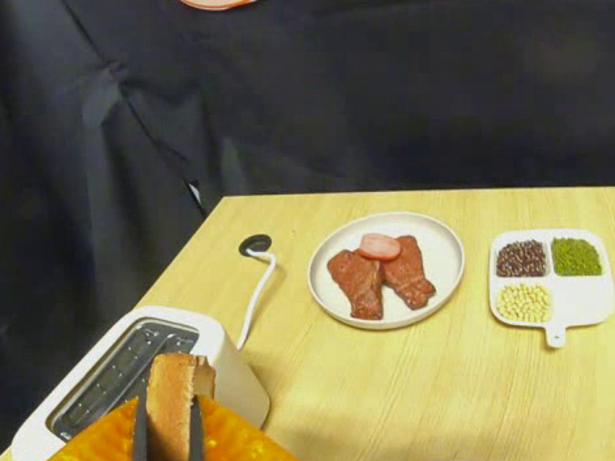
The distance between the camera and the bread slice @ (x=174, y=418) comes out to 0.128 metres.
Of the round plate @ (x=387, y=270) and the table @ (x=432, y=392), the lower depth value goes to the table.
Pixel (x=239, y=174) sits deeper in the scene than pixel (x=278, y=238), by 0.403 metres.
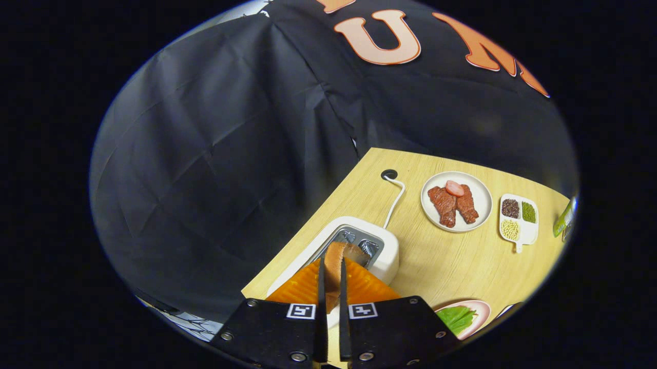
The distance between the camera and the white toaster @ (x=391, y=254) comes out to 0.196 metres.
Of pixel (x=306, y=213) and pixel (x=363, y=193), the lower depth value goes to pixel (x=363, y=193).
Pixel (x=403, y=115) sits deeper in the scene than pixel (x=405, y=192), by 0.174 metres.
